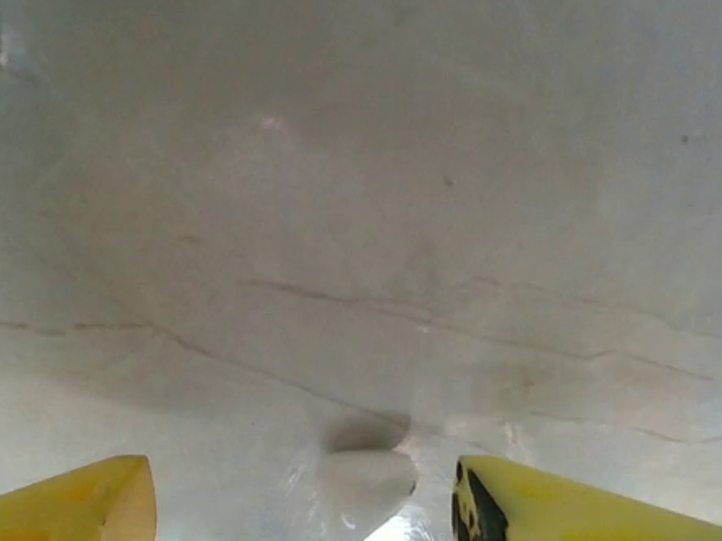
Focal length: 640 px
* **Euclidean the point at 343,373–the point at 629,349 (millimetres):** 39
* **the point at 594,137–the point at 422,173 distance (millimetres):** 17
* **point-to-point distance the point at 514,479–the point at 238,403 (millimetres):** 40
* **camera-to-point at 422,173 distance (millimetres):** 66
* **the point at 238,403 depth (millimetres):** 96
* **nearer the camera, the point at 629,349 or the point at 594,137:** point at 594,137
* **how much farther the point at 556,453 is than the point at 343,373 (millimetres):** 22
